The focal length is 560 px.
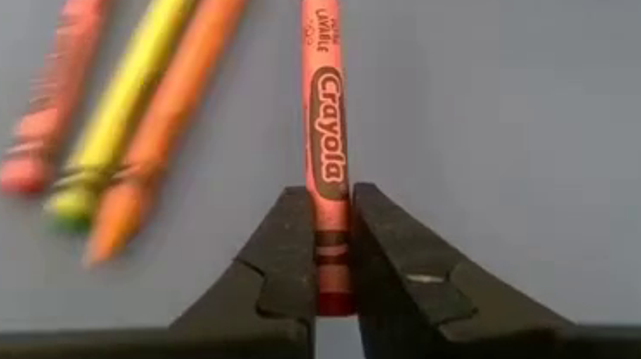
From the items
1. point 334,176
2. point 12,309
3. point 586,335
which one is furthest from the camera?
point 12,309

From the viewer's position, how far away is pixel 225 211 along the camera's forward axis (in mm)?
137

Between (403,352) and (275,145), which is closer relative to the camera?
(403,352)

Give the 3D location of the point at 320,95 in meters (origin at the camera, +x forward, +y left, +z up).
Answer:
(0.112, 0.000, 0.017)

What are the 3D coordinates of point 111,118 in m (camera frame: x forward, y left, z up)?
(0.133, 0.051, 0.015)

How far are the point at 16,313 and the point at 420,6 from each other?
5.07 inches

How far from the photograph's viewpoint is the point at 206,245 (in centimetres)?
13.5

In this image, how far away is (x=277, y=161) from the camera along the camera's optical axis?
5.55 inches

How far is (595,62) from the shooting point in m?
0.150

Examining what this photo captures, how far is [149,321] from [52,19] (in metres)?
0.088

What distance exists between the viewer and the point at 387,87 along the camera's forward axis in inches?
5.79

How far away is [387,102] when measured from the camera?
14.6cm

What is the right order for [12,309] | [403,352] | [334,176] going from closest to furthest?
[403,352] → [334,176] → [12,309]

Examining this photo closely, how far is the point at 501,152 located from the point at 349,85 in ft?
0.135

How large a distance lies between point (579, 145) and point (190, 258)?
9.9 centimetres

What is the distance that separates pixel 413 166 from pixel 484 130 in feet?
0.068

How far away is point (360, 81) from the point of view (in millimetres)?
147

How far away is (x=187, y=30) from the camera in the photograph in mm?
146

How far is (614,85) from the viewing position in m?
0.148

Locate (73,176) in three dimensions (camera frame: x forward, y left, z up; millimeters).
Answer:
(129, 58, 1)

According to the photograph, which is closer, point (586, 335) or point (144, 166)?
point (586, 335)

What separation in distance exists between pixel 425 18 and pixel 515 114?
0.035 meters

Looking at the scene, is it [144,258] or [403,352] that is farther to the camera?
[144,258]
